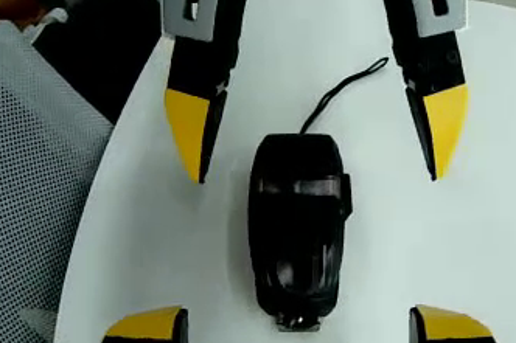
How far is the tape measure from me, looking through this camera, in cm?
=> 14.1 cm
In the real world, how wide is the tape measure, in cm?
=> 4.6 cm
